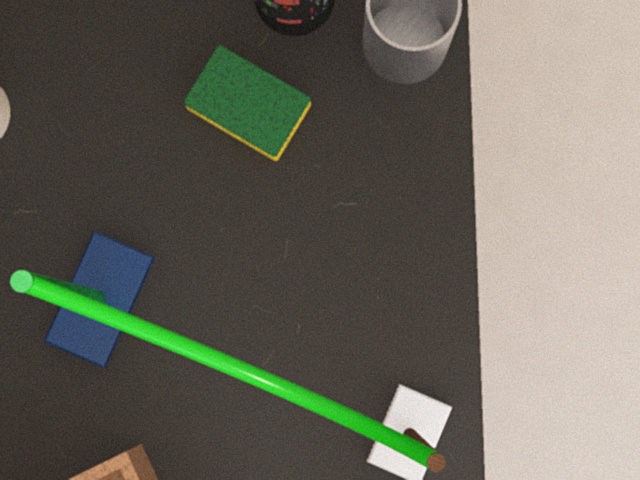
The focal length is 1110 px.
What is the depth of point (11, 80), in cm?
103.5
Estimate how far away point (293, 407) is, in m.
1.002
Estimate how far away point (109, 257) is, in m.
1.003
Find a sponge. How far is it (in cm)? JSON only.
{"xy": [247, 102], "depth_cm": 100.5}
